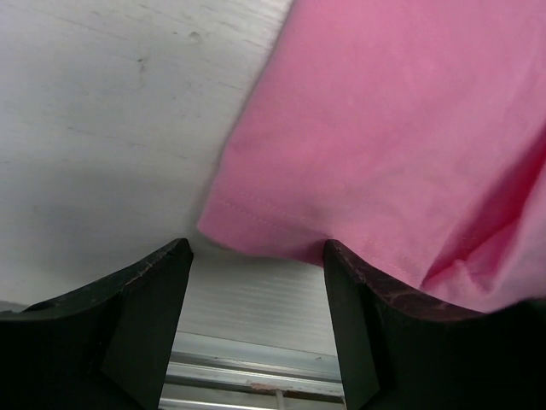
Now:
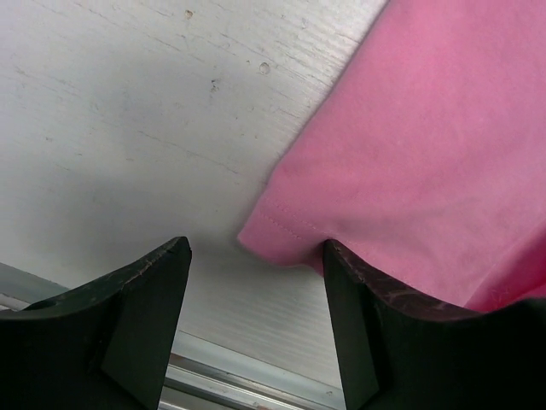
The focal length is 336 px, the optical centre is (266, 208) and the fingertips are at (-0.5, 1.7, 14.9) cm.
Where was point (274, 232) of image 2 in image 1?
[235, 217]
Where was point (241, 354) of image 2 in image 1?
[221, 339]
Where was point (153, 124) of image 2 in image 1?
[83, 117]
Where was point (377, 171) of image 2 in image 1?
[332, 135]
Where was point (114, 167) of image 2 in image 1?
[50, 170]
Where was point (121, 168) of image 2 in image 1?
[58, 170]
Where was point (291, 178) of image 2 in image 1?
[243, 156]
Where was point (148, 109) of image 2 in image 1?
[74, 102]
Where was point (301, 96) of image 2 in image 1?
[240, 64]
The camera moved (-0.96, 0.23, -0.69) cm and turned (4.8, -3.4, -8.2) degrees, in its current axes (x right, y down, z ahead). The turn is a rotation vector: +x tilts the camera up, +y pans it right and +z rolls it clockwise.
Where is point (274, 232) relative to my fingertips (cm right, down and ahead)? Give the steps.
In image 1: (235, 217)
Lens distortion: small
Without the rotation = (235, 217) rotated by (-4.8, 3.4, 8.2) degrees = (252, 242)
Parallax in x = 252 - 274 = -22 px
Pixels from centre = 252 - 266 = -14 px
Depth = (focal length * move right - pixels from centre * move ahead) / parallax = (336 * (-0.96) - (-14) * (-0.69)) / (-22) = (-322.56 - 9.66) / (-22) = -332.22 / (-22) = 15.1 cm
Right of the camera = (x - centre x) * depth / focal length = (274 - 266) * 15.1 / 336 = 0.4 cm
Down from the camera = (y - centre y) * depth / focal length = (232 - 208) * 15.1 / 336 = 1.1 cm
Offset = (right, down, depth) - fingertips = (0.4, 1.1, 15.1) - (-0.5, 1.7, 14.9) = (0.9, -0.6, 0.2) cm
Would closing now pinch that exact spot? maybe
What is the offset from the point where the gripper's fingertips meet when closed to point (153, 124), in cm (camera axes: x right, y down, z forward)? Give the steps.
In image 1: (83, 117)
Lens distortion: small
Without the rotation = (83, 117) rotated by (-4.8, 3.4, 8.2) degrees = (124, 126)
Parallax in x = 124 - 153 = -29 px
Pixels from centre = 124 - 266 = -142 px
Depth = (focal length * move right - pixels from centre * move ahead) / parallax = (336 * (-0.96) - (-142) * (-0.69)) / (-29) = (-322.56 - 97.98) / (-29) = -420.54 / (-29) = 14.5 cm
Right of the camera = (x - centre x) * depth / focal length = (153 - 266) * 14.5 / 336 = -4.9 cm
Down from the camera = (y - centre y) * depth / focal length = (124 - 208) * 14.5 / 336 = -3.6 cm
Offset = (right, down, depth) - fingertips = (-4.9, -3.6, 14.5) - (-0.5, 1.7, 14.9) = (-4.4, -5.3, -0.4) cm
Would closing now pinch that exact spot? no
